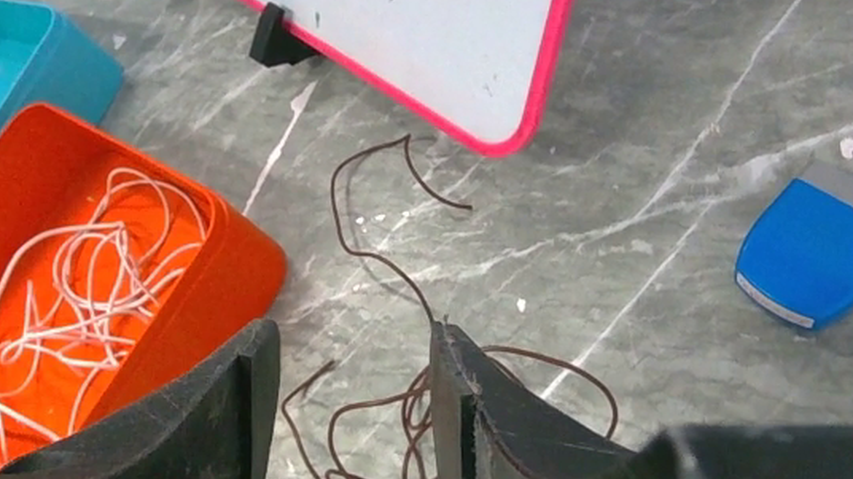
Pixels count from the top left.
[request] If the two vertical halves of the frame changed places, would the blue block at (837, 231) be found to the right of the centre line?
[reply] no
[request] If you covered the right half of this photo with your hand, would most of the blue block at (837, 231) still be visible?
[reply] no
